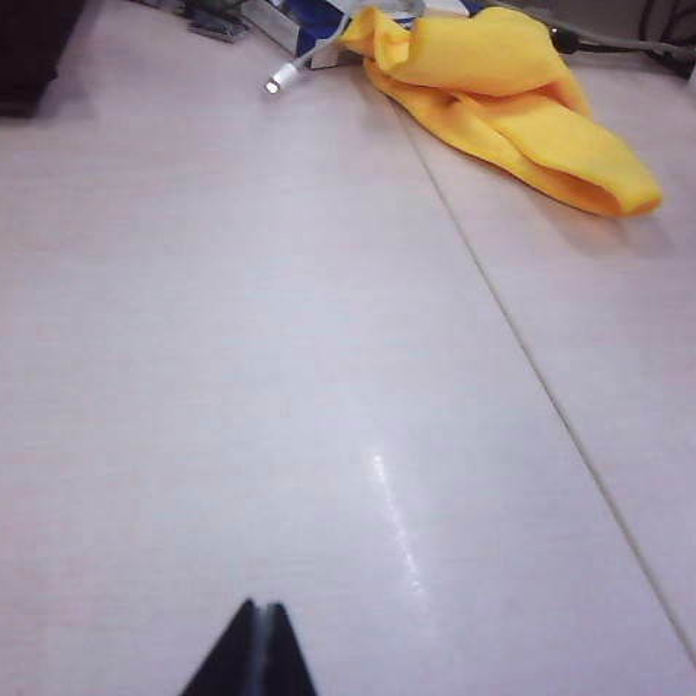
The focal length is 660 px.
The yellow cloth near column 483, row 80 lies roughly 42.0 cm from the fingertips.
